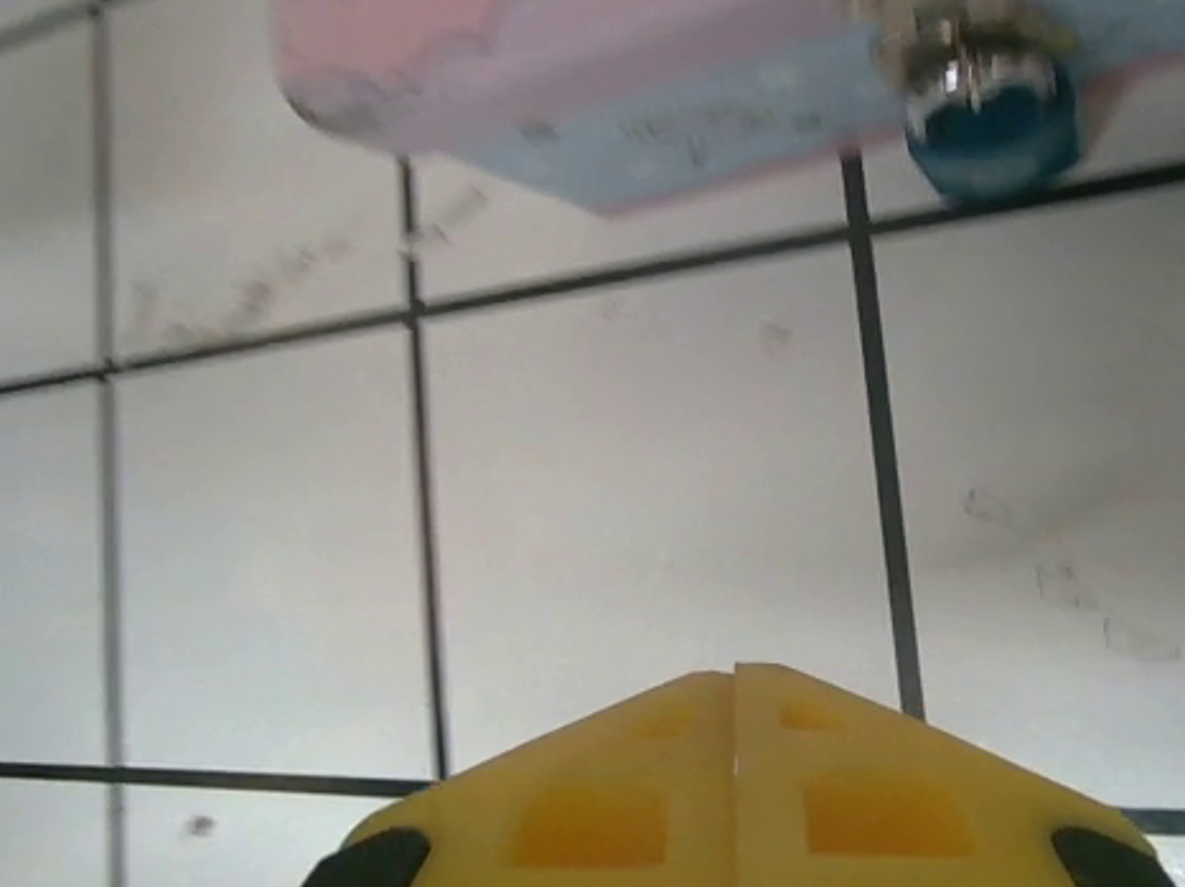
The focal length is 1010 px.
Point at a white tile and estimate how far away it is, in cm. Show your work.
Location: (270, 545)
Endpoints: (262, 355), (279, 771)
Span in pixels = sqrt((279 - 262)**2 + (771 - 355)**2) = 416 px
Actual span ~ 9.5 cm
Distance = focal length * actual span / span in pixels = 1010 * 9.5 / 416 = 23.1 cm
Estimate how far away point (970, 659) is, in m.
0.167
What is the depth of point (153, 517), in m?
0.246
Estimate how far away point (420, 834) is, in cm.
6.4
